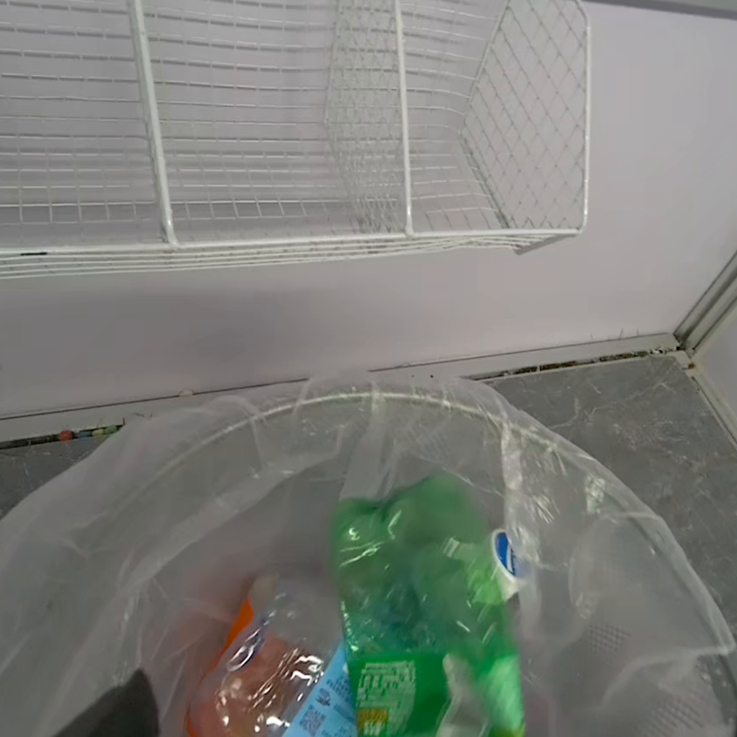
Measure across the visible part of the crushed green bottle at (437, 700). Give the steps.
Physical size ≈ 6.6 cm
Edge pixels: (356, 713), (519, 687)
Apparent size = sqrt((519 - 356)^2 + (713 - 687)^2) = 165 px
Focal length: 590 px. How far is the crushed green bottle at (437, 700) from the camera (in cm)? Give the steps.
Depth = focal length * physical size / apparent size = 590 * 6.6 / 165 = 23.6 cm
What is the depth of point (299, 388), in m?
0.25
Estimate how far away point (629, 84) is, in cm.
48.5
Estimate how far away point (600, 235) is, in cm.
61.8
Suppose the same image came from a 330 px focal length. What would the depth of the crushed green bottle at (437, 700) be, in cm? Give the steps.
Depth = focal length * physical size / apparent size = 330 * 6.6 / 165 = 13.2 cm
